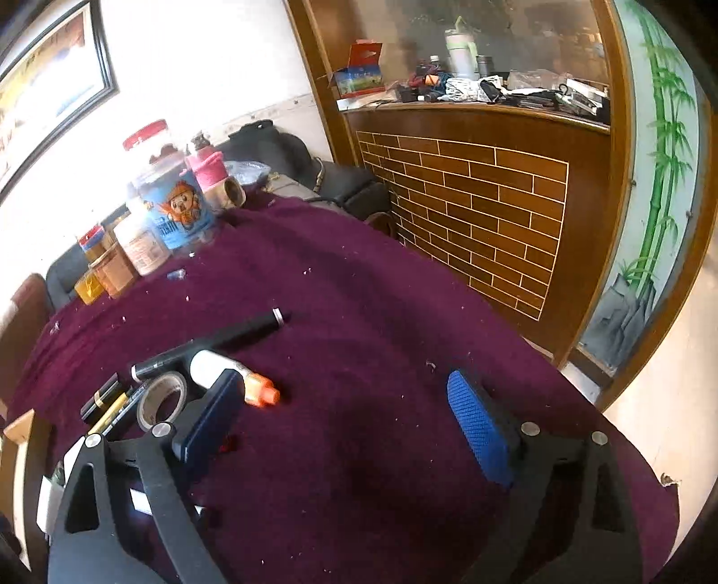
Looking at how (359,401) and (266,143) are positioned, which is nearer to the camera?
(359,401)

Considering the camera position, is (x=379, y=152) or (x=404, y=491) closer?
(x=404, y=491)

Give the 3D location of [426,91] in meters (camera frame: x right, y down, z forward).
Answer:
(0.258, -0.643, 0.672)

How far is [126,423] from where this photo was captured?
0.167 metres

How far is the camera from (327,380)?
173 mm

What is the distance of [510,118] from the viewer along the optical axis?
45.7cm

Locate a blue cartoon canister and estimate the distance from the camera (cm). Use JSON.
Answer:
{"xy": [180, 211], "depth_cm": 34.5}

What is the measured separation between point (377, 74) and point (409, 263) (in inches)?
42.80

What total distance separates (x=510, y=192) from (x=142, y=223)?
2.682 feet

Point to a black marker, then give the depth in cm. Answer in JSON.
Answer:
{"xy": [211, 344], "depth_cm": 19.9}

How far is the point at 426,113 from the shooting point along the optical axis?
2.170ft

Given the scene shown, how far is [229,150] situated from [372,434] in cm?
154.2

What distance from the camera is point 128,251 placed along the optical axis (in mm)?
367

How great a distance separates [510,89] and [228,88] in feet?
4.856

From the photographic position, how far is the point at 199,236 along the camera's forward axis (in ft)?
1.257

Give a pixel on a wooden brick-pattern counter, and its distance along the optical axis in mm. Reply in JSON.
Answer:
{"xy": [485, 189], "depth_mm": 653}

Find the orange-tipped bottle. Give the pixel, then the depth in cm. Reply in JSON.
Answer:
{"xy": [210, 368], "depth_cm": 17.1}

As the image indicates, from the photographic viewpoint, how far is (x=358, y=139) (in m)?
1.136

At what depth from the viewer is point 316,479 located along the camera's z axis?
0.410 feet

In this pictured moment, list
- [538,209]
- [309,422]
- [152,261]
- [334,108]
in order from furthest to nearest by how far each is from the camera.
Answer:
[334,108], [538,209], [152,261], [309,422]

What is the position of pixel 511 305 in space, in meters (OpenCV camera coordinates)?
(0.555, 0.034, 0.799)
